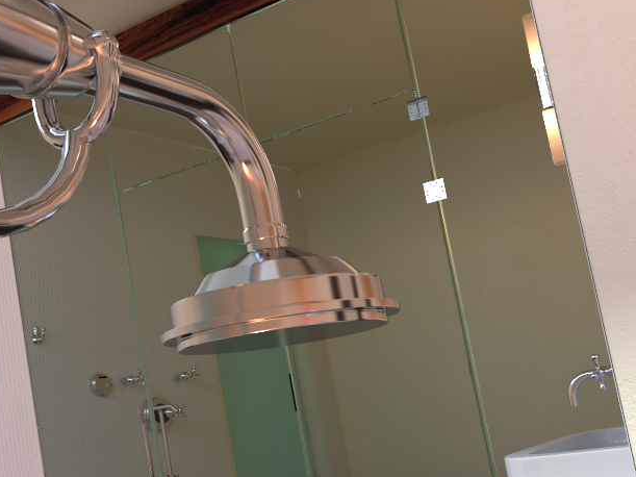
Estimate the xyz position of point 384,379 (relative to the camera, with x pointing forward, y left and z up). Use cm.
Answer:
(302, -22, -47)

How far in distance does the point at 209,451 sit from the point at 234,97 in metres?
1.32

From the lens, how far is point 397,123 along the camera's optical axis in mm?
3089

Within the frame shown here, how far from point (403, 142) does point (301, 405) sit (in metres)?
0.97

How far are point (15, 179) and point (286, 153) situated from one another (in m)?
1.45

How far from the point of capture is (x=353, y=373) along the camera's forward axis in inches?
122

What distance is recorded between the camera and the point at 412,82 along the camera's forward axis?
3084 mm

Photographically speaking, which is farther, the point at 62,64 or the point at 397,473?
the point at 397,473

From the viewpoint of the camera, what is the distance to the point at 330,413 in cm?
313

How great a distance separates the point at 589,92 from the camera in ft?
5.51

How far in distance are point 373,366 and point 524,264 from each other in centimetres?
62

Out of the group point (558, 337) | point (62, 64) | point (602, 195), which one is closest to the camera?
point (62, 64)

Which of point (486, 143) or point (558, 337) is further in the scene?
point (486, 143)

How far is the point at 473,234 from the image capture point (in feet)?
9.51

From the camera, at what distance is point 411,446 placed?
9.69ft

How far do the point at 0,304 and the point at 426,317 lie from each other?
6.48 feet

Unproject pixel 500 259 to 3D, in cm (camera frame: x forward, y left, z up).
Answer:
(284, -56, -7)

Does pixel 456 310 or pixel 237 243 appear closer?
pixel 456 310

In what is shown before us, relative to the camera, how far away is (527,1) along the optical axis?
290cm

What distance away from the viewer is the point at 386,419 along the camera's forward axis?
3.01m

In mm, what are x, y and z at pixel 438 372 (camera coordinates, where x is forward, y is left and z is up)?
(2919, -386, -427)

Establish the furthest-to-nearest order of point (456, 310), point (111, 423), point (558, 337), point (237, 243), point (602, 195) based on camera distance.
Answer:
point (111, 423), point (237, 243), point (456, 310), point (558, 337), point (602, 195)

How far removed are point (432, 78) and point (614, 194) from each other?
1480mm
